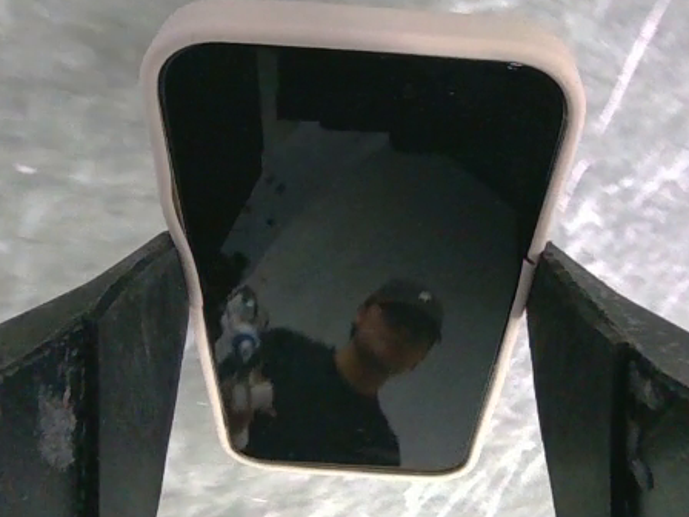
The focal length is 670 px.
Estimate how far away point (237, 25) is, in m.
0.105
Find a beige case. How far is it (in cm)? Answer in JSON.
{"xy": [219, 20], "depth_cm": 10.5}
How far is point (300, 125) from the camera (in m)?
0.114
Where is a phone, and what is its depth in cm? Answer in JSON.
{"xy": [363, 130], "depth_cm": 11.5}
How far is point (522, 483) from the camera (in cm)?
43.0
